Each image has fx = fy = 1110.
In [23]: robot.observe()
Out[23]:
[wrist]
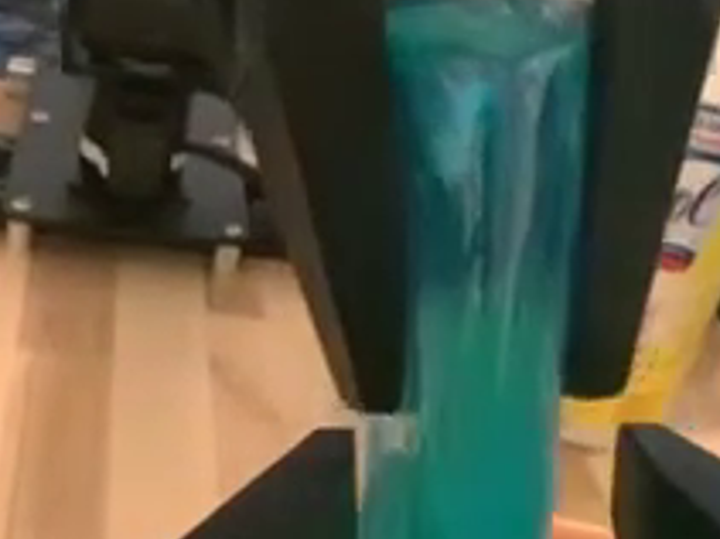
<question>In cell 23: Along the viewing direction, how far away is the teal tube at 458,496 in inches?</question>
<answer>3.8 inches</answer>
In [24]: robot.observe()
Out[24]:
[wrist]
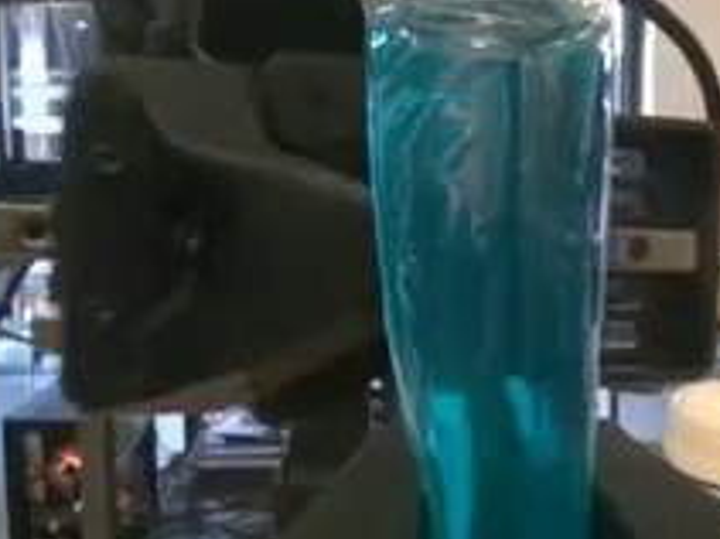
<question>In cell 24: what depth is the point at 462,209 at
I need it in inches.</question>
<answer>3.6 inches</answer>
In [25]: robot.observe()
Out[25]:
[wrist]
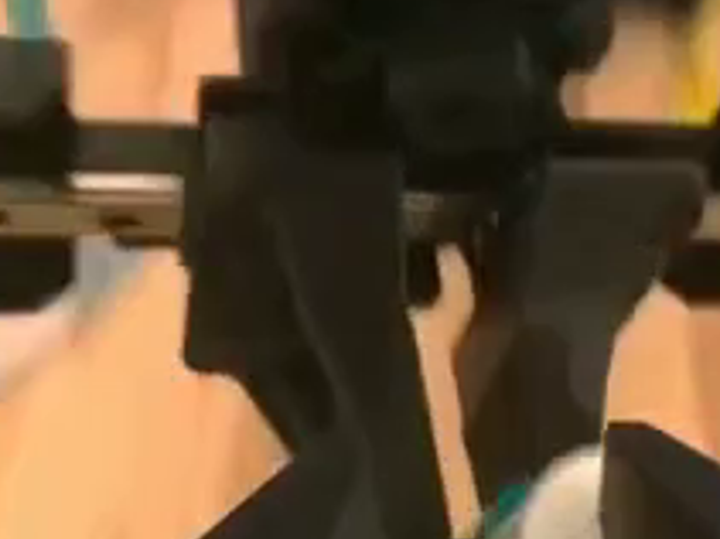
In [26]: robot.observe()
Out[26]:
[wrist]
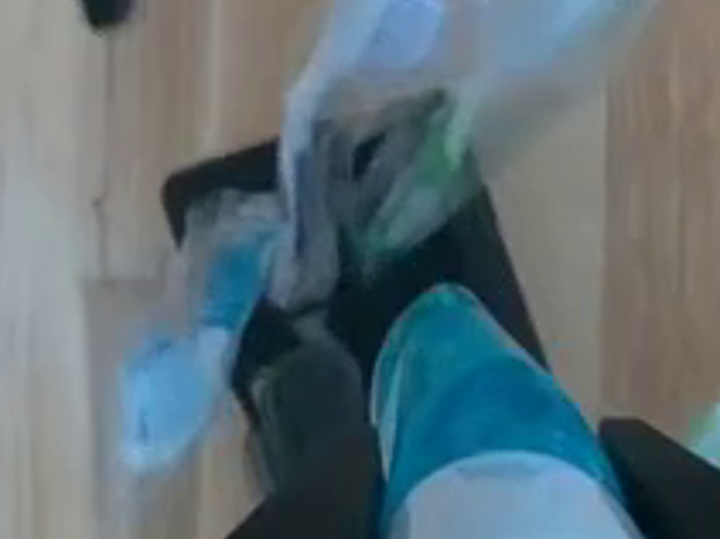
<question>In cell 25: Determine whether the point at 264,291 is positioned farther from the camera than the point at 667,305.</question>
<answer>no</answer>
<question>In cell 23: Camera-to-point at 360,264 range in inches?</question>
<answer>3.9 inches</answer>
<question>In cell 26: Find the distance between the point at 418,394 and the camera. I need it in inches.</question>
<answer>4.4 inches</answer>
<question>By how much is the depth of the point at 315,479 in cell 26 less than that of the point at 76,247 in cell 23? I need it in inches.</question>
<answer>19.3 inches</answer>
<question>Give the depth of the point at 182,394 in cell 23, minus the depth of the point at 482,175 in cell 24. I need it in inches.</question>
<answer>16.1 inches</answer>
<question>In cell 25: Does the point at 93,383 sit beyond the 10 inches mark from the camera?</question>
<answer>yes</answer>
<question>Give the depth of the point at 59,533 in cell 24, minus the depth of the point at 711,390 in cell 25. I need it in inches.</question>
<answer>78.6 inches</answer>
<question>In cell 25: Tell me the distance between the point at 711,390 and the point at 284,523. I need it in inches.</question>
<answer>19.5 inches</answer>
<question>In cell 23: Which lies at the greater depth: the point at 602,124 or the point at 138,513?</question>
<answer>the point at 138,513</answer>
